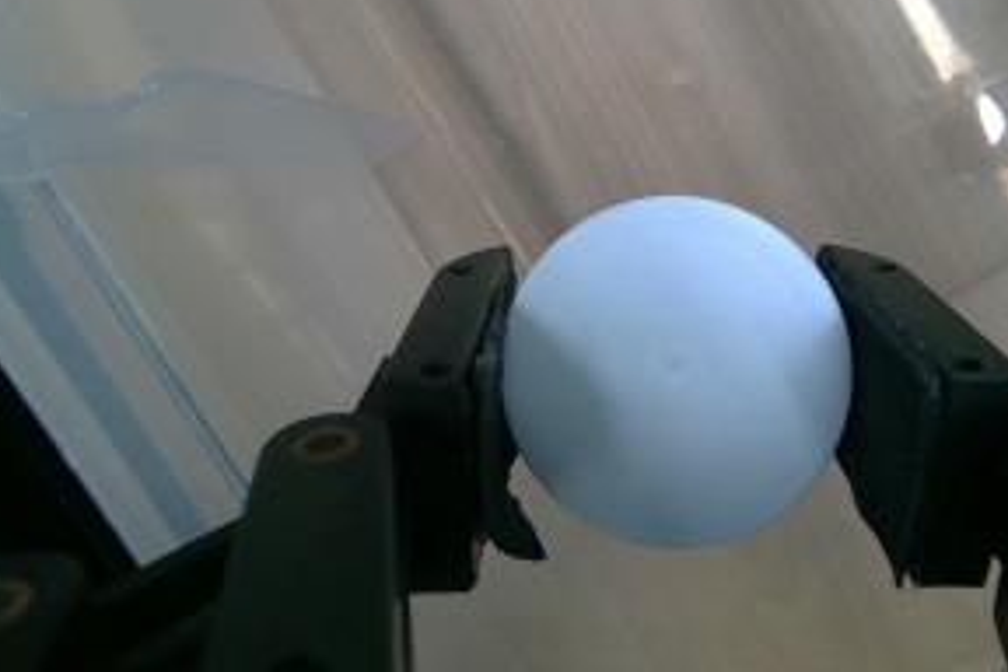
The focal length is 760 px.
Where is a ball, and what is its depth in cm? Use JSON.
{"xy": [677, 344], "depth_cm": 7.8}
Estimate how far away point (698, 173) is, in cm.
16.4
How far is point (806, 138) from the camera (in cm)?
16.2
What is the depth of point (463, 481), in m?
0.07
